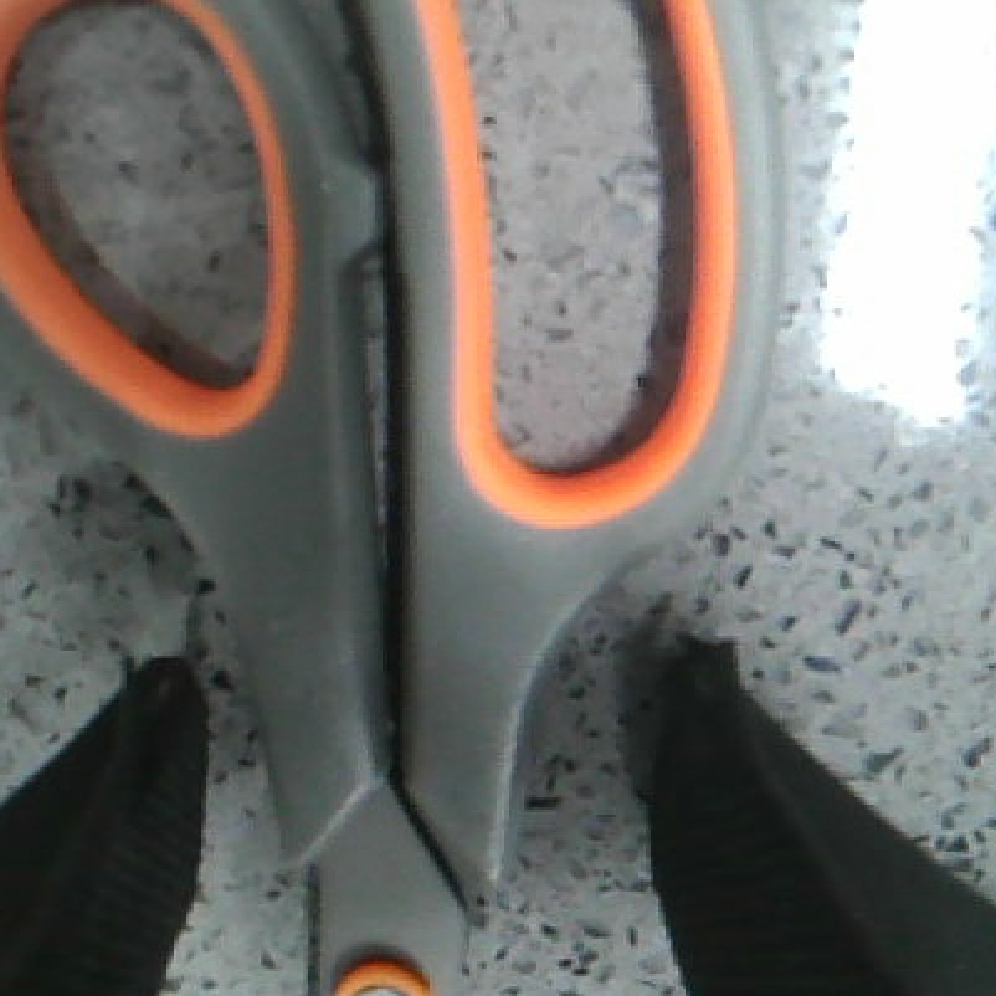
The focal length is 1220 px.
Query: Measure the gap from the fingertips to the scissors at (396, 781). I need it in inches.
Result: 0.3 inches
